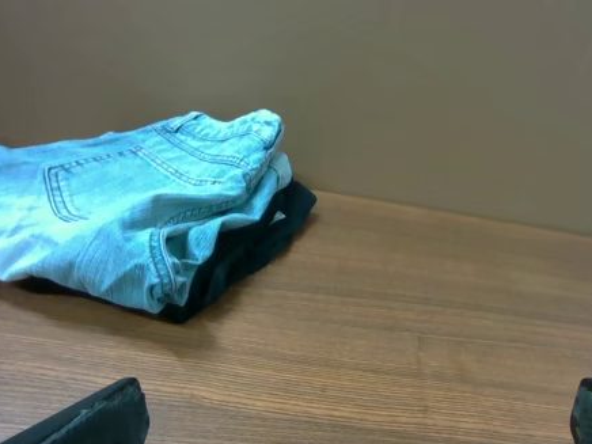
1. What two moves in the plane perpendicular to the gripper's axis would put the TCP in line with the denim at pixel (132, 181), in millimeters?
Go 228 millimeters left and 62 millimeters down.
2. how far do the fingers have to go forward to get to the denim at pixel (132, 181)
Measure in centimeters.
Estimated 34.5 centimeters.
